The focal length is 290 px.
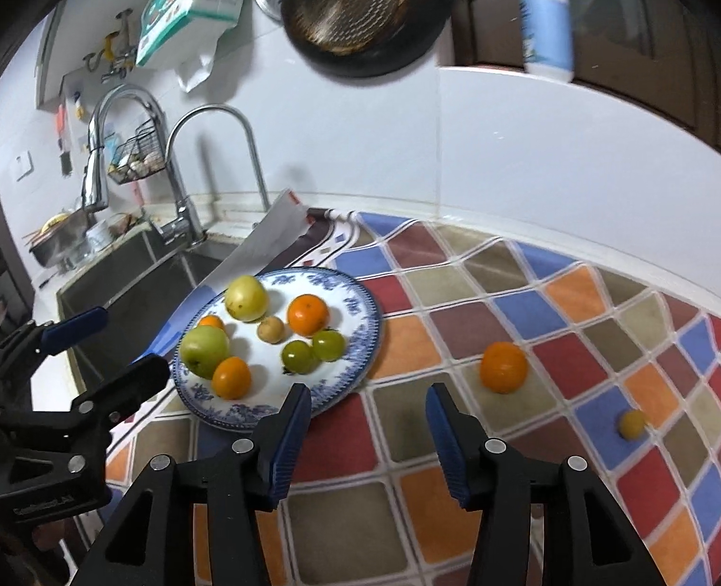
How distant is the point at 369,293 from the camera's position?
11.98 inches

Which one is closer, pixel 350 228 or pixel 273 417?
pixel 273 417

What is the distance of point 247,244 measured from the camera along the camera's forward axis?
14.69 inches

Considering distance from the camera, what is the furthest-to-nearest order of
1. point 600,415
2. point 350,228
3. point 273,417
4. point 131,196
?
point 131,196 → point 350,228 → point 600,415 → point 273,417

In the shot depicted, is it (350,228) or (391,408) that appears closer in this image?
(391,408)

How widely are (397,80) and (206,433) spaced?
42.4 centimetres

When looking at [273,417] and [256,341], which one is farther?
[256,341]

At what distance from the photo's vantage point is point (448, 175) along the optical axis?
337 millimetres

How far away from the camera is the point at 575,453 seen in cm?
15.0

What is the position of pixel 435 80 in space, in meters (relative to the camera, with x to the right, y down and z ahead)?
(0.084, -0.250, 0.268)

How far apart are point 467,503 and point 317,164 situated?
0.455 m

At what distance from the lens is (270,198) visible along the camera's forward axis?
0.510m

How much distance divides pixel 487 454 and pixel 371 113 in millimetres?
387

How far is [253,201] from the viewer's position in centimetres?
53.2

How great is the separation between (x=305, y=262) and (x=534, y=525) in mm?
383

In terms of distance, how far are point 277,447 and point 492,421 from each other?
17.7cm

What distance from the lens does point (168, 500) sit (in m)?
0.046

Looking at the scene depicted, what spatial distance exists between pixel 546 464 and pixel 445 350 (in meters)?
0.189

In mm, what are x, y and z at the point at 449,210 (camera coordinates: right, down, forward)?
(116, -111, 364)

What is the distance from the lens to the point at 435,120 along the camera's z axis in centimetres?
30.1

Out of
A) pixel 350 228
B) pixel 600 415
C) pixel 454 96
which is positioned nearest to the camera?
pixel 600 415

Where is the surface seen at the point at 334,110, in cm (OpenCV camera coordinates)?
(-3.8, -25.6, 35.2)

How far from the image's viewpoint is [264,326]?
265mm
